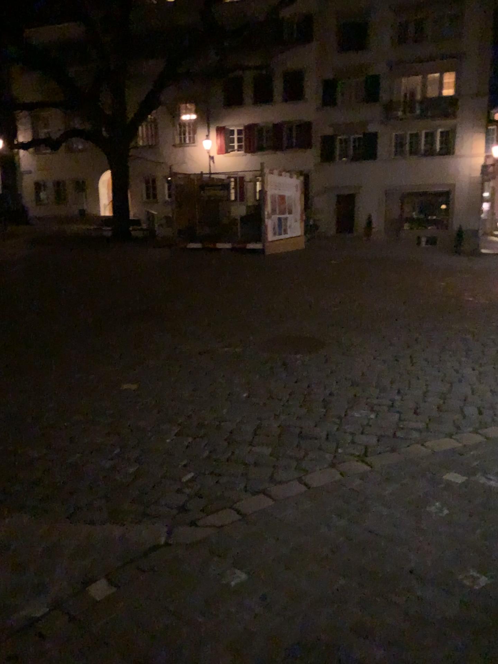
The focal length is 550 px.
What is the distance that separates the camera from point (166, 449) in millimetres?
3355

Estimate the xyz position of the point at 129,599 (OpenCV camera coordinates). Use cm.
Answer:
(-44, 102, 204)

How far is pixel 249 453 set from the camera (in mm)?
3262

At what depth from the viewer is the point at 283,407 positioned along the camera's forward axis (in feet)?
13.0

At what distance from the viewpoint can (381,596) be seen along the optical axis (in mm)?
2004

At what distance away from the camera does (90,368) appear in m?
4.91

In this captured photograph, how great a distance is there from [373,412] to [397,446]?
1.81 feet

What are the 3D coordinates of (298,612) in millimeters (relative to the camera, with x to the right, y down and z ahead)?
(178, 1019, 1941)

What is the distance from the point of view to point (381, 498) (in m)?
2.69

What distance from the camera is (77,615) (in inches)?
77.9

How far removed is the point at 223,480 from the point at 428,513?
106cm

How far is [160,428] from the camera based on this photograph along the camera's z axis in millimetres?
3654

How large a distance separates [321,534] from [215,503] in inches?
22.8

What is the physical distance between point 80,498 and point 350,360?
289cm

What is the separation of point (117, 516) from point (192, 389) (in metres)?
1.80

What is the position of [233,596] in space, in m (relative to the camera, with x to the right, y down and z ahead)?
(-0.05, 1.01, 2.03)

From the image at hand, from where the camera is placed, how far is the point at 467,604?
1.95 meters

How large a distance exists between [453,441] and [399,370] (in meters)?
1.43
